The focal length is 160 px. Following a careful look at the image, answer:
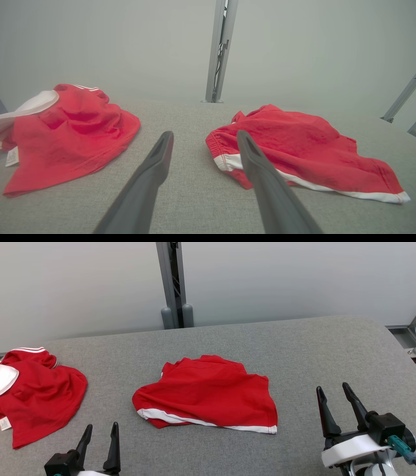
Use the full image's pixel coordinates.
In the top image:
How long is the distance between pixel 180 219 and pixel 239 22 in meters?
0.663

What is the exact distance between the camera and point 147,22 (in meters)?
0.559

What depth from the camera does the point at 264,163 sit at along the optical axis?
8.0cm

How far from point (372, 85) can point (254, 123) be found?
3.073 ft

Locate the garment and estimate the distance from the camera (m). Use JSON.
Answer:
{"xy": [302, 152], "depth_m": 0.263}

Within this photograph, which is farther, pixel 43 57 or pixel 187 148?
pixel 43 57

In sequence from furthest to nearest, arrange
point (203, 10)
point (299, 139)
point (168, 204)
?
point (203, 10) → point (299, 139) → point (168, 204)

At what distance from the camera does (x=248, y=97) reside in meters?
0.773

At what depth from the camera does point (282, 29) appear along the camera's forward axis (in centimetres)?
61.6

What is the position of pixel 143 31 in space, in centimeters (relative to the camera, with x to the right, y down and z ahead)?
(-23.9, -33.8, 57.5)

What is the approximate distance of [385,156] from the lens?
1.150ft

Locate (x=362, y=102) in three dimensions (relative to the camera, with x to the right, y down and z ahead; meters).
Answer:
(0.821, -0.112, 0.823)

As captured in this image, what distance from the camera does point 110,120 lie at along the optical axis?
26.8cm

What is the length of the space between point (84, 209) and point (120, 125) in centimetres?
14.6

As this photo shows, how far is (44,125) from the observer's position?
217 millimetres

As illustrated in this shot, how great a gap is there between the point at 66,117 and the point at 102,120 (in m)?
0.054

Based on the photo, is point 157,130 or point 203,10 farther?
point 203,10

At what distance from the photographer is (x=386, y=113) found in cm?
84.8
